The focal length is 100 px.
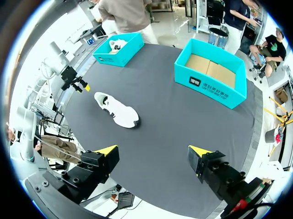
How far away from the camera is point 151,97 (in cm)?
51.2

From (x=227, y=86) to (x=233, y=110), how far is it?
18.5 cm

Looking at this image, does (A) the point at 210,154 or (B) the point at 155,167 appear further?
(B) the point at 155,167

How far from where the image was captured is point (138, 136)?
0.460 metres

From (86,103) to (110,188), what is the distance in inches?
32.48

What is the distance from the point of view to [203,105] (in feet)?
1.450

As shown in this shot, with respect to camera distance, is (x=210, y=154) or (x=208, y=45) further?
(x=208, y=45)

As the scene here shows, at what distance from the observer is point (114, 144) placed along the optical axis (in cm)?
47.3

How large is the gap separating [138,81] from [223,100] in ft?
1.642

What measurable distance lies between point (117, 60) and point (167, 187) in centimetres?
83.7

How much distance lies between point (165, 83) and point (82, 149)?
6.006 ft

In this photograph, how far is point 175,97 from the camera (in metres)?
0.485

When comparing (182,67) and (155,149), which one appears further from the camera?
(155,149)

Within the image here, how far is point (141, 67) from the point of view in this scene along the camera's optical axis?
1.961 feet

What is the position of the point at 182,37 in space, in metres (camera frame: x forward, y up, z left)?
(1.783, 1.867, -0.702)

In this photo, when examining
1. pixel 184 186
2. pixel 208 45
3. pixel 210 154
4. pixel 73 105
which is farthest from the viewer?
pixel 73 105

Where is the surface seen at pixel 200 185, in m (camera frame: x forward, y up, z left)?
(0.322, -0.359, -0.228)

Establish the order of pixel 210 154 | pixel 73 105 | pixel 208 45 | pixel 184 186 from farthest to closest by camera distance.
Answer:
1. pixel 73 105
2. pixel 208 45
3. pixel 184 186
4. pixel 210 154

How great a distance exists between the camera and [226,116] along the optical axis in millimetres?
398

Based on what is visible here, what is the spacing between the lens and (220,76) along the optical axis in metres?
0.463

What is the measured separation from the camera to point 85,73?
76.4 cm

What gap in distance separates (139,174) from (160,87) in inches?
18.71

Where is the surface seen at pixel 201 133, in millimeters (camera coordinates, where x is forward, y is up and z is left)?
(404, -102, -225)
